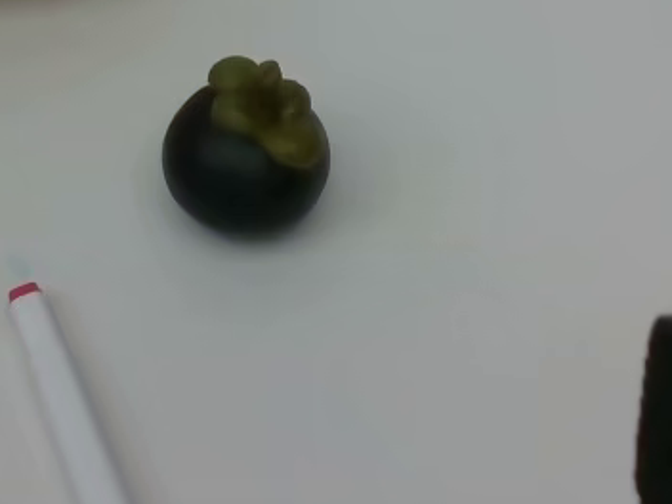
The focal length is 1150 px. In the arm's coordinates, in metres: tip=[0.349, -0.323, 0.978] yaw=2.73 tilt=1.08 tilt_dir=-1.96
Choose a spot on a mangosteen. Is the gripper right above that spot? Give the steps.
Mangosteen: pixel (247, 149)
Going straight down, the gripper lands: below the picture
Error right in the picture ≈ 0.013 m
Error up in the picture ≈ 0.187 m
Picture right, in the arm's axes = (cos(yaw), sin(yaw)) = (cos(2.73), sin(2.73)) = (-0.916, 0.400)
Picture up, in the arm's axes = (-sin(yaw), cos(yaw)) = (-0.400, -0.916)
Move = error right · picture right + error up · picture up = 0.013 · (-0.916, 0.400) + 0.187 · (-0.400, -0.916) = (-0.087, -0.166) m
Target = tip + move = (0.349, -0.323) + (-0.087, -0.166) = (0.262, -0.489) m
Distance to move = √((-0.087)² + (-0.166)²) = 0.187 m
Lined up (within 0.02 m)? 0.187 ≥ 0.02, so no
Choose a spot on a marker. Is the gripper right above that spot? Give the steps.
Marker: pixel (73, 407)
Going straight down, the gripper lands: below the picture
Error right in the picture ≈ -0.049 m
Error up in the picture ≈ 0.110 m
Picture right, in the arm's axes = (cos(yaw), sin(yaw)) = (cos(2.73), sin(2.73)) = (-0.916, 0.400)
Picture up, in the arm's axes = (-sin(yaw), cos(yaw)) = (-0.400, -0.916)
Move = error right · picture right + error up · picture up = -0.049 · (-0.916, 0.400) + 0.110 · (-0.400, -0.916) = (0.001, -0.120) m
Target = tip + move = (0.349, -0.323) + (0.001, -0.120) = (0.350, -0.443) m
Distance to move = √(0.001² + (-0.120)²) = 0.120 m
Lined up (within 0.02 m)? 0.120 ≥ 0.02, so no
